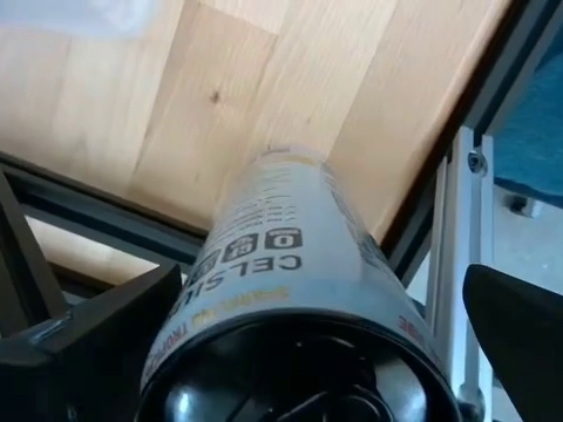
How far back from the lens is point (123, 128) (centimetres)? Just the number. 20.0
I'm wondering how far point (82, 43) is from point (256, 66). [centimetres] Just the number. 8.7
the depth at point (244, 49) (centimetres)? Just the number. 18.8
Length of the straight line joining point (175, 21) and point (123, 128) (centimetres)? Just the number. 6.0
Judging from the image, how far is point (291, 147) from point (283, 142) (centimetres)? Just the number. 0.5
